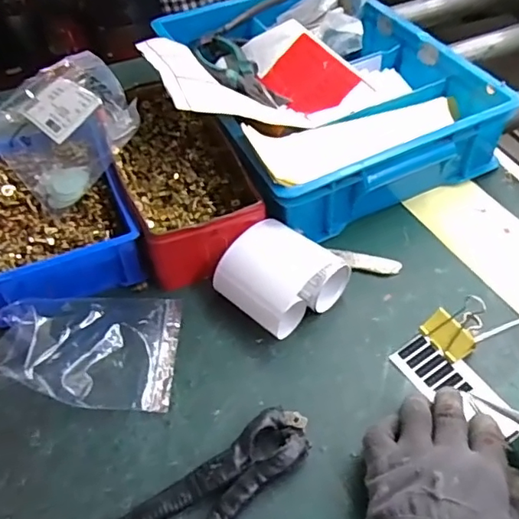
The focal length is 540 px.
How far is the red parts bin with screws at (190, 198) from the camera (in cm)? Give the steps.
Endpoints: (137, 87), (210, 276)
Real span ≈ 21.1 cm
Apparent span = √((210 - 137)² + (276 - 87)²) = 203 px
Depth = focal length · real span / apparent span = 540 · 21.1 / 203 = 56.1 cm
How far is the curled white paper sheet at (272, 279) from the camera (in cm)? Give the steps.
Endpoints: (237, 237), (329, 309)
Real span ≈ 10.3 cm
Apparent span = √((329 - 237)² + (309 - 237)²) = 117 px
Depth = focal length · real span / apparent span = 540 · 10.3 / 117 = 47.5 cm
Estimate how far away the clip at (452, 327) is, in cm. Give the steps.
Endpoints: (436, 348), (484, 301)
Real span ≈ 5.6 cm
Apparent span = √((484 - 436)² + (348 - 301)²) = 67 px
Depth = focal length · real span / apparent span = 540 · 5.6 / 67 = 45.1 cm
